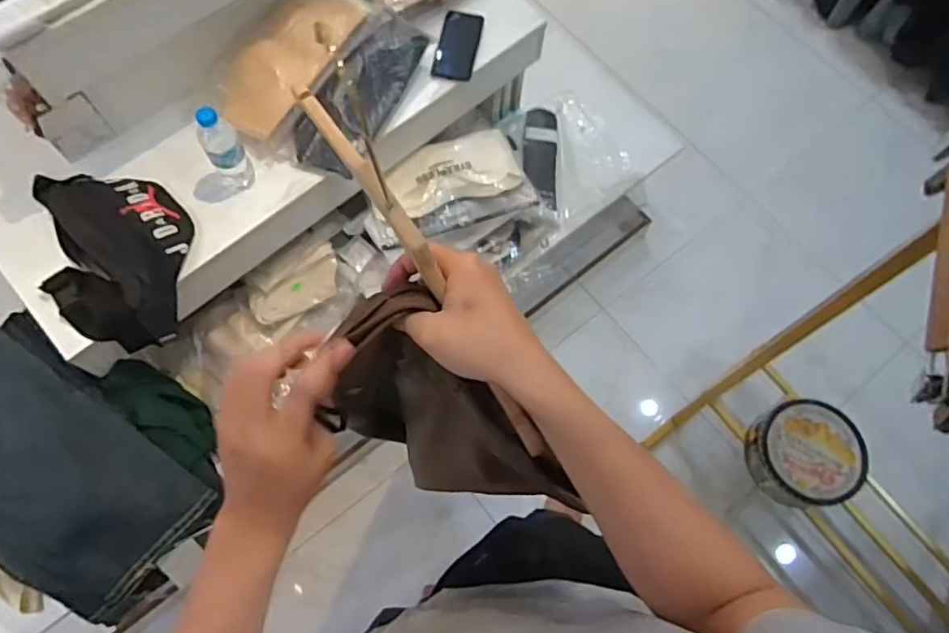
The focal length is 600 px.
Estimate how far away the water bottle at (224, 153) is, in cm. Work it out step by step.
Opposite edges: (198, 108), (248, 187)
True size ≈ 15.6 cm
Size in the image = √((248 - 198)² + (187 - 108)²) = 93 px
Distance from the camera = focal length · true size / size in the image = 600 · 15.6 / 93 = 100.6 cm
